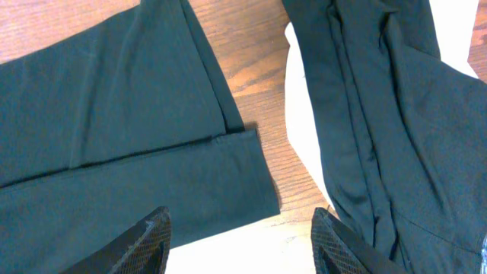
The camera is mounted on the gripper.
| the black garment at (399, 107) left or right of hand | right |
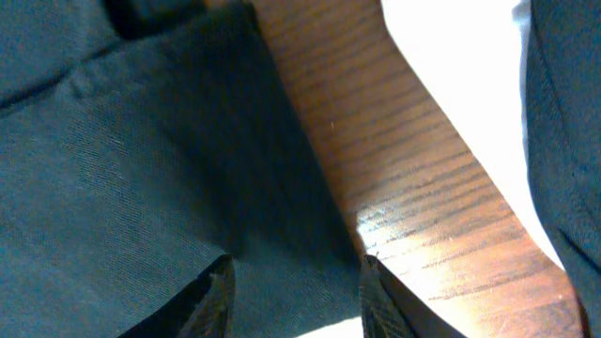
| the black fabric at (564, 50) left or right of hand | right |
